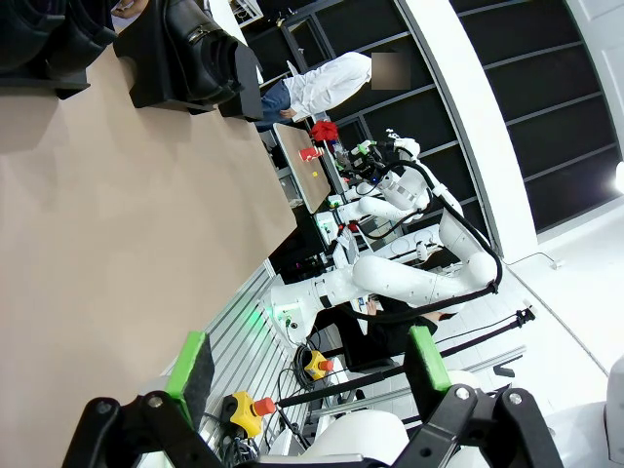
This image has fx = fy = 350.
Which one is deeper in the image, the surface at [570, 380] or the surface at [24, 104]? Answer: The surface at [570, 380]
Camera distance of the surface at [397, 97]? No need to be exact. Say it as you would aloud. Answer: Four hundred ten centimetres
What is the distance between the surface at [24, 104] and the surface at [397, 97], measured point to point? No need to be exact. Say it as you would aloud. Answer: Four hundred thirty-seven centimetres
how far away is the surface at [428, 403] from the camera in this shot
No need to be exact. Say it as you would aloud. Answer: Twelve centimetres
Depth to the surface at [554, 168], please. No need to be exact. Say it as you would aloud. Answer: Three hundred sixty-eight centimetres
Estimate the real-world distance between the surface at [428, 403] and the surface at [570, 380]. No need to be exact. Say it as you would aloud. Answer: Two hundred eighty-five centimetres
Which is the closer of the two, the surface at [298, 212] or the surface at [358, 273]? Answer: The surface at [358, 273]
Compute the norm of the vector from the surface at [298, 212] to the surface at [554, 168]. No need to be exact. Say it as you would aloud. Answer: Three hundred sixty-one centimetres
